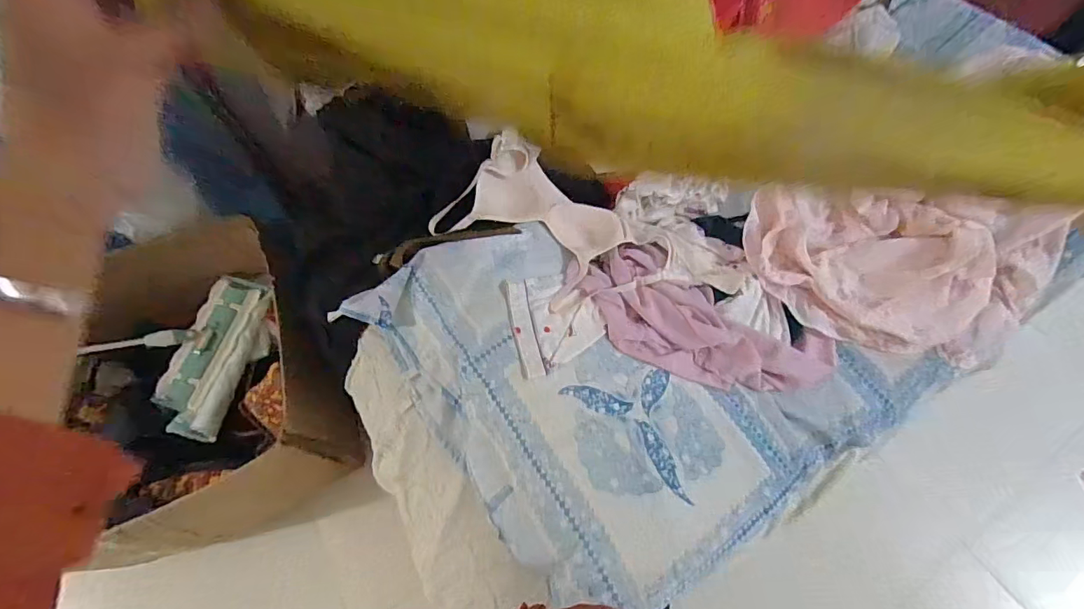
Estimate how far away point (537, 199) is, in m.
0.737
